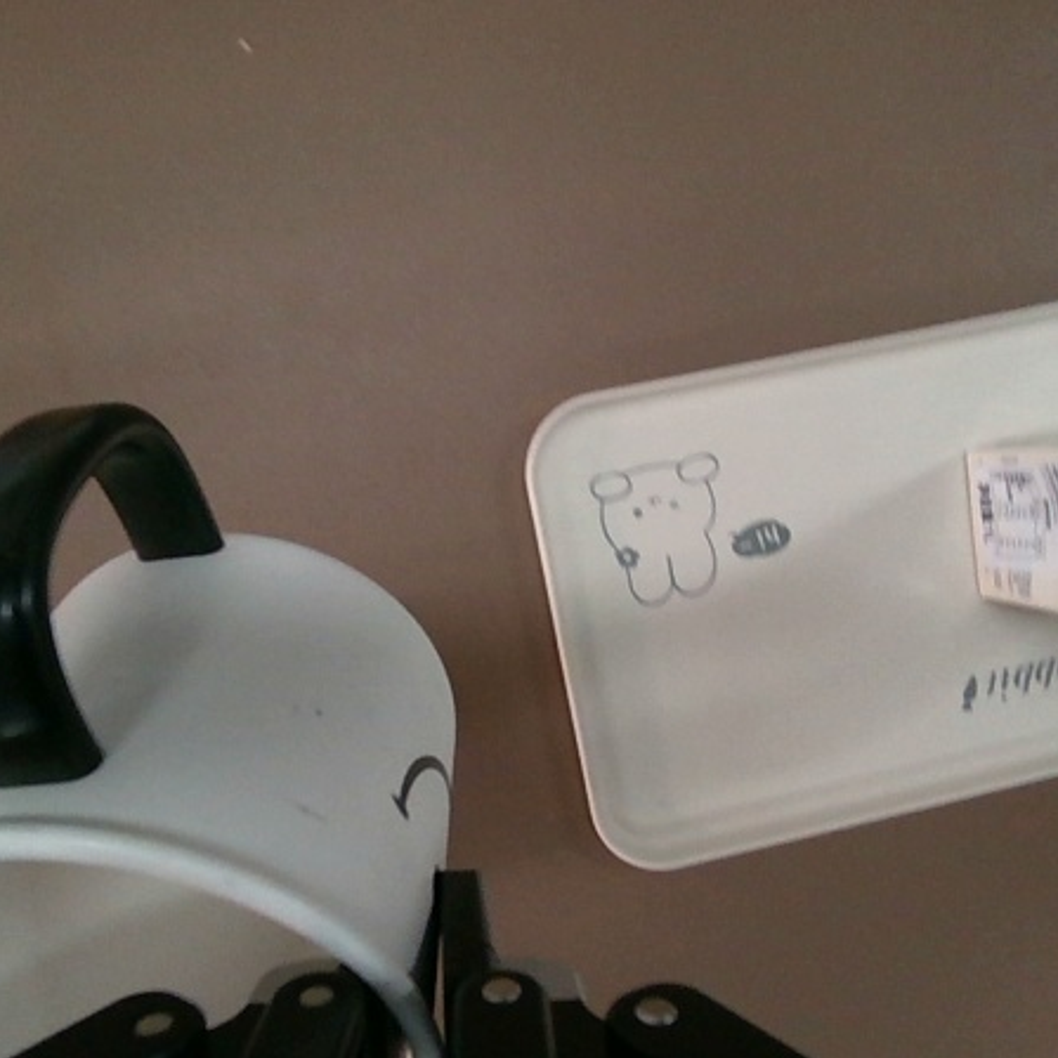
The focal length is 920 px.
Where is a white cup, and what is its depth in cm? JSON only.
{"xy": [253, 832], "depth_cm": 11.4}
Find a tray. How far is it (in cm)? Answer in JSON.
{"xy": [789, 662], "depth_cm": 42.9}
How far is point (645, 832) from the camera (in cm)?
43.0
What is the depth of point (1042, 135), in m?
0.415
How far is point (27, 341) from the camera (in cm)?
38.3
